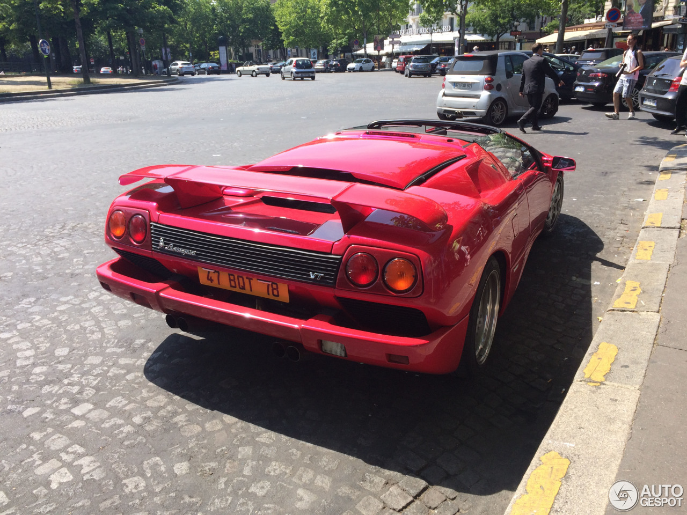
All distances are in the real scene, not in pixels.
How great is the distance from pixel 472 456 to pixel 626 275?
2444 millimetres

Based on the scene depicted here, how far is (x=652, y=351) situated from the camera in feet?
10.3

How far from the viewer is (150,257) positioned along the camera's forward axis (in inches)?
121

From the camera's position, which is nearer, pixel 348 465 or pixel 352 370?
pixel 348 465

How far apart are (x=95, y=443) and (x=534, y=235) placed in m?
3.14

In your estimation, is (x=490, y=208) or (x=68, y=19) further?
(x=68, y=19)

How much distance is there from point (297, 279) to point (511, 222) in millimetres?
1417

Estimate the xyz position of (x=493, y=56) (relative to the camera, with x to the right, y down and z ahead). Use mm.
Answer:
(3408, -4566, 13055)

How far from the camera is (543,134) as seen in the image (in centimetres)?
1144

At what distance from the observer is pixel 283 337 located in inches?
103

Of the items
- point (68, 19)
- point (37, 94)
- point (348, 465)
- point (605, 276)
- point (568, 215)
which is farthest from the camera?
point (68, 19)

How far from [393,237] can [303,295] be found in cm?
52

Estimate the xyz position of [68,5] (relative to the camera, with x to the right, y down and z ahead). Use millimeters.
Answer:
(-17886, -16417, 37438)

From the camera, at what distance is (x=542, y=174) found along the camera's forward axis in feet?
13.8

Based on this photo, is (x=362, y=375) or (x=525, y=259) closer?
(x=362, y=375)

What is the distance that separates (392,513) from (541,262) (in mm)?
3191

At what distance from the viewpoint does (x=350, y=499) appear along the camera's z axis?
2.27 metres

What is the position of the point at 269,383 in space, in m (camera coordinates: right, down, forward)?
(-0.40, 0.68, 3.08)

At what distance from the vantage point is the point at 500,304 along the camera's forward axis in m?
3.35

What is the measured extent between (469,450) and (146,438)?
147cm

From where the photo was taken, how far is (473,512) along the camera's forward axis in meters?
2.21

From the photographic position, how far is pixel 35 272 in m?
4.71

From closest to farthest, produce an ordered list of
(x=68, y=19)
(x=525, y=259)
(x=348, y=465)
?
(x=348, y=465) < (x=525, y=259) < (x=68, y=19)
